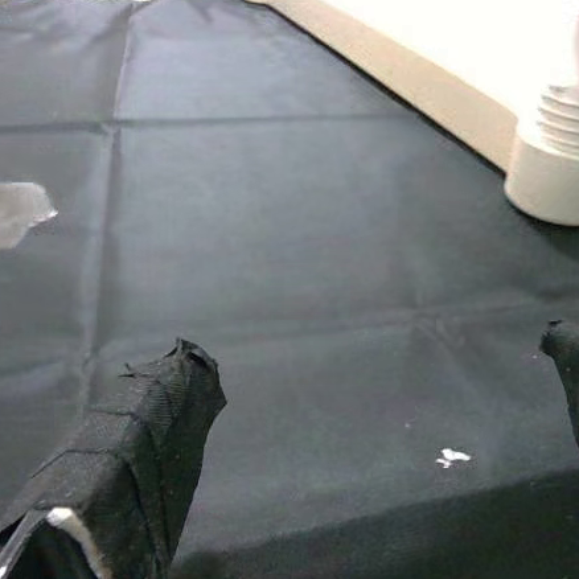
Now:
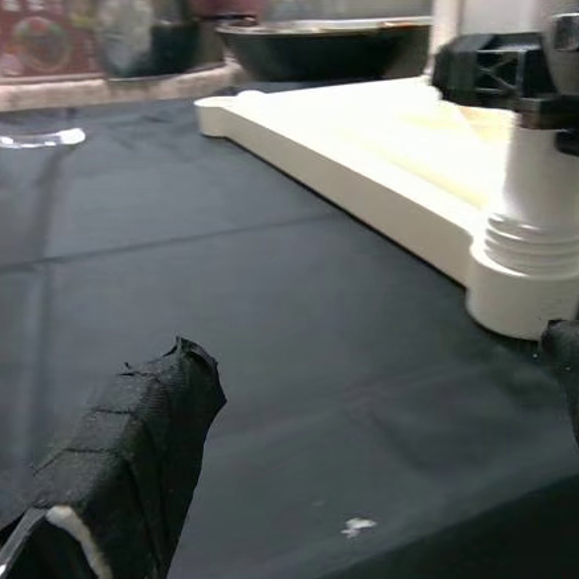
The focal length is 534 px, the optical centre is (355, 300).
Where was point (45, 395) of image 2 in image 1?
[113, 266]
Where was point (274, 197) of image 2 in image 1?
[359, 86]
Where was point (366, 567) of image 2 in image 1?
[456, 504]
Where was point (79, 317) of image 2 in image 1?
[149, 188]
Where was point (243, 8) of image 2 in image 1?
out of view
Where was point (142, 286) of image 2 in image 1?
[215, 163]
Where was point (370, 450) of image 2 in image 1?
[464, 377]
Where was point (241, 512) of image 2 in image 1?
[321, 422]
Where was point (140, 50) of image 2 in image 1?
out of view
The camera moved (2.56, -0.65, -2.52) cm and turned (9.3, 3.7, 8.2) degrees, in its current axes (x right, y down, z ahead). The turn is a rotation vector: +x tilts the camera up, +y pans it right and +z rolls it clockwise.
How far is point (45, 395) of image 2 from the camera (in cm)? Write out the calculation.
Match in image 1: (113, 266)
Lens distortion: small
Without the rotation = (113, 266) rotated by (-9.3, -3.7, -8.2) degrees = (72, 392)
Disparity in x = 72 - 45 = 27 px
Pixels from centre = 72 - 355 = -283 px
Depth = (focal length * move right - pixels from centre * move ahead) / disparity = (534 * 2.56 - (-283) * (-2.52)) / 27 = (1367.04 - 713.16) / 27 = 653.88 / 27 = 24.2 cm
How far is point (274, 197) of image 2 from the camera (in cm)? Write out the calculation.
Match in image 1: (359, 86)
Lens distortion: small
Without the rotation = (359, 86) rotated by (-9.3, -3.7, -8.2) degrees = (302, 184)
Disparity in x = 302 - 274 = 28 px
Pixels from centre = 302 - 355 = -53 px
Depth = (focal length * move right - pixels from centre * move ahead) / disparity = (534 * 2.56 - (-53) * (-2.52)) / 28 = (1367.04 - 133.56) / 28 = 1233.48 / 28 = 44.1 cm
